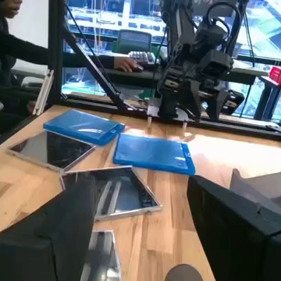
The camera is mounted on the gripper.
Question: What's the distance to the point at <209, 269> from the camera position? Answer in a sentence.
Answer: It's roughly 31.7 cm from the lens.

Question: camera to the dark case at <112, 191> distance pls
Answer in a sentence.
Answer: I'd estimate 42.4 cm.

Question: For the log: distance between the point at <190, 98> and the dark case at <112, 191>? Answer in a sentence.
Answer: It's about 24.5 cm.

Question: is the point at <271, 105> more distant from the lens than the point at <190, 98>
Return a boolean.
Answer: True

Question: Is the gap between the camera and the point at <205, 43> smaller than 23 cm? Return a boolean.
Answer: False

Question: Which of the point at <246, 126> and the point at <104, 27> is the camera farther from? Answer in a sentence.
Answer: The point at <104, 27> is the more distant one.

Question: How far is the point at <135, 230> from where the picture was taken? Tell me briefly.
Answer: 35.6 cm.

